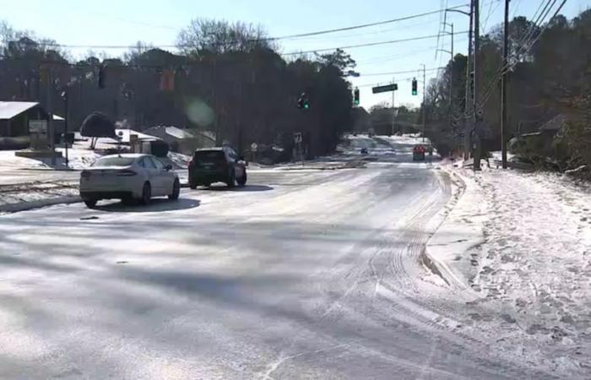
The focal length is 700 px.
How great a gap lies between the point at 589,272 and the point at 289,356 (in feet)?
14.5

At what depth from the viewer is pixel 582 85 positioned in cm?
2236

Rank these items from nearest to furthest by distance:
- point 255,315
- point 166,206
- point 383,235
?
1. point 255,315
2. point 383,235
3. point 166,206

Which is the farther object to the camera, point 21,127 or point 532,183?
point 21,127

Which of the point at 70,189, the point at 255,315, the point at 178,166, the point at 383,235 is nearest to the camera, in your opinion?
the point at 255,315

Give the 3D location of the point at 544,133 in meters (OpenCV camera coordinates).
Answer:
(17.04, -3.89, 48.09)

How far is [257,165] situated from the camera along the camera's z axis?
6750 cm

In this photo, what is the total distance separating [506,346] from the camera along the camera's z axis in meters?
6.02

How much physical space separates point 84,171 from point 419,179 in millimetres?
19733

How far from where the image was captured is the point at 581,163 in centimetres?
2505

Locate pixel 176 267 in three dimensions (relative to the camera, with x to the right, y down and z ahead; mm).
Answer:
(-1641, 1061, 9672)

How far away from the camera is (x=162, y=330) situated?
6.44m

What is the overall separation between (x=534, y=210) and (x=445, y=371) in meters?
10.5

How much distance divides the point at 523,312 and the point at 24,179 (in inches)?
1197

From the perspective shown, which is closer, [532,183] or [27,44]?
[532,183]

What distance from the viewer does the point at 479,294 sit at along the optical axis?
775 centimetres

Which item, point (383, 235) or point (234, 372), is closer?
point (234, 372)

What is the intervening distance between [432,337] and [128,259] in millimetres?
5384

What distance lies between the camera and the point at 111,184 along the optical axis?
64.1 ft

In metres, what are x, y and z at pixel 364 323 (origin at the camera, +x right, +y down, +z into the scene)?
(0.66, 1.29, 6.80)

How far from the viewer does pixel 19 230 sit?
1382cm

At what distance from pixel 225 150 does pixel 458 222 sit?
632 inches

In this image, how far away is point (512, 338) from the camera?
6.25m
